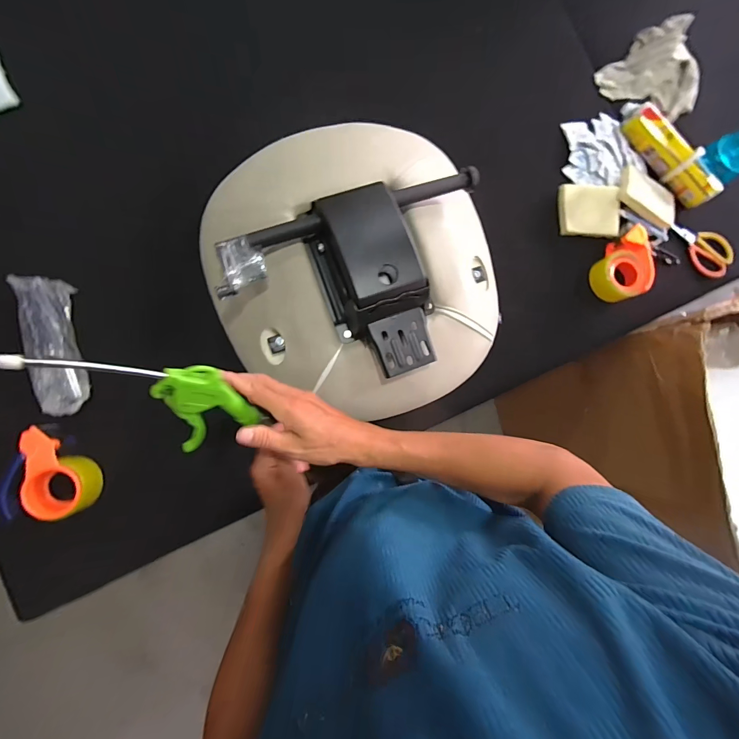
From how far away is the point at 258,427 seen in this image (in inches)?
14.54

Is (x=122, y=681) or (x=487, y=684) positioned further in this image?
(x=122, y=681)

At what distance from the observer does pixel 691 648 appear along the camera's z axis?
7.21 inches

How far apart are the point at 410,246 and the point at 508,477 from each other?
1.114 ft

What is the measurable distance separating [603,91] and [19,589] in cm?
153.7

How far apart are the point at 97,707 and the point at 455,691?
6.181ft

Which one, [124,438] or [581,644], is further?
[124,438]

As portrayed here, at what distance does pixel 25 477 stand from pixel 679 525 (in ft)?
3.817

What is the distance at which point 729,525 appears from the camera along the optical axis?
2.063ft

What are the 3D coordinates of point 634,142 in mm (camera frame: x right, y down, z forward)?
(600, -515, 795)

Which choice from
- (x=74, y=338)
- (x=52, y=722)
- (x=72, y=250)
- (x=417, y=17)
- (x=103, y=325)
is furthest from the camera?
(x=417, y=17)

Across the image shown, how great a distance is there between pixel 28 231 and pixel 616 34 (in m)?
1.799

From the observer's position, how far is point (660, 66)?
0.820 metres

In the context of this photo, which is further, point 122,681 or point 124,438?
point 122,681

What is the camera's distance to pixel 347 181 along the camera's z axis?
0.746m

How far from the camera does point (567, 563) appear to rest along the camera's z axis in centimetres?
25.2

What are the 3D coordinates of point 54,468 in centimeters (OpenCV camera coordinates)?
(-49.5, 15.5, 55.1)

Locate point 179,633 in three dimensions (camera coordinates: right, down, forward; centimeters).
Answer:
(-80.1, 111.6, 148.2)

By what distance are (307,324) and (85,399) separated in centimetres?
38.7

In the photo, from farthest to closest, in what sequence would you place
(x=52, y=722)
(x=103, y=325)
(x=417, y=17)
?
(x=417, y=17) > (x=52, y=722) > (x=103, y=325)

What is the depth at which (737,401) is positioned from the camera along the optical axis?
99.0cm

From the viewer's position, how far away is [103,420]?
59.9 centimetres

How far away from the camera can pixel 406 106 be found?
6.111 feet
